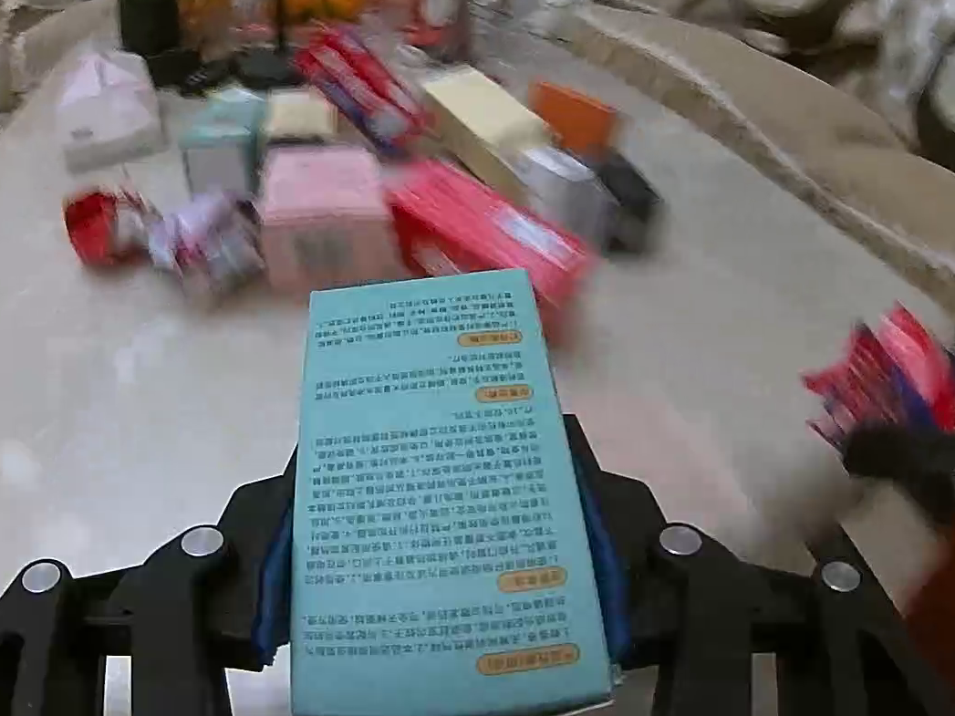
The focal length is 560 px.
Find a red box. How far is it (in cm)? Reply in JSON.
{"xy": [452, 226], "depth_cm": 26.2}
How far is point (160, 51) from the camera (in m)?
0.541
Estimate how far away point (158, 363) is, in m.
0.242
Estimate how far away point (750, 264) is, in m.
0.354
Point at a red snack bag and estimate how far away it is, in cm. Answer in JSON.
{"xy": [337, 61], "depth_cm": 37.7}
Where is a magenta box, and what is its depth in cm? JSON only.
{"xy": [321, 210], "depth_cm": 26.8}
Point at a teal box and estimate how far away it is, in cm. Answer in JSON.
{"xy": [442, 564], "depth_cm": 7.7}
